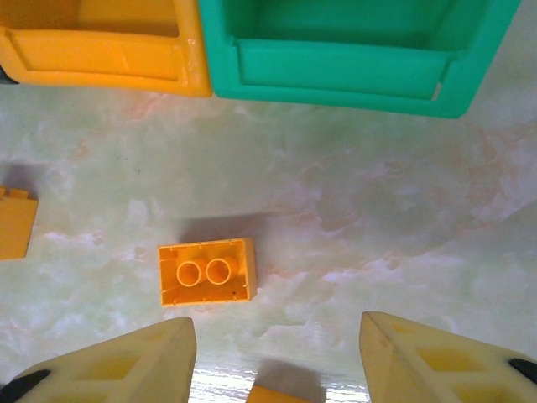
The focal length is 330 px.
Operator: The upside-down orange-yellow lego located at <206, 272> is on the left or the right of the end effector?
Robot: Left.
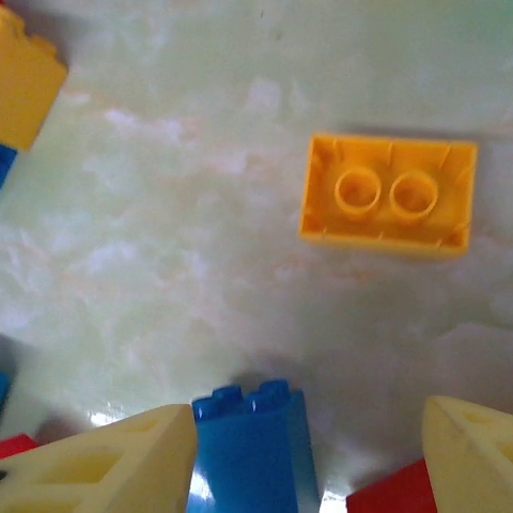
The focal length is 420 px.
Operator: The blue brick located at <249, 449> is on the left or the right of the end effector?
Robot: Left.
